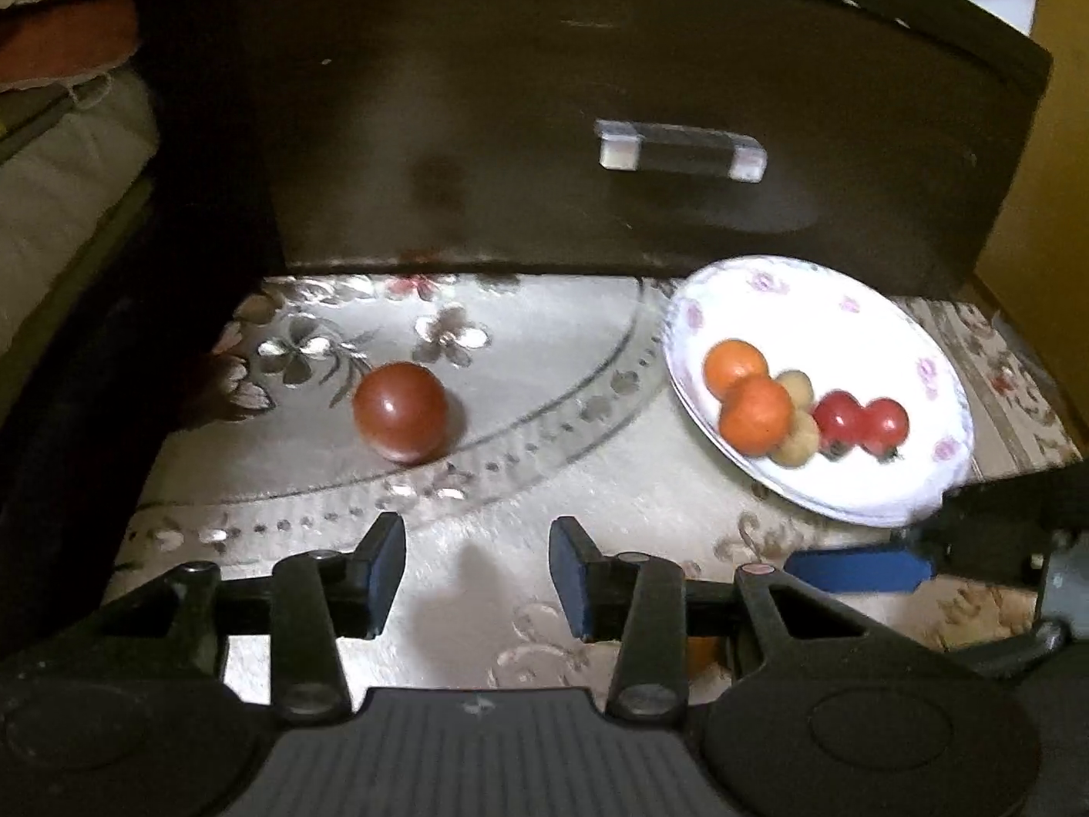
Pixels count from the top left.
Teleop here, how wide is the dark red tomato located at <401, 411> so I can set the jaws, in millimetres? 40
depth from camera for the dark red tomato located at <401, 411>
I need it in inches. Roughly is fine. 9
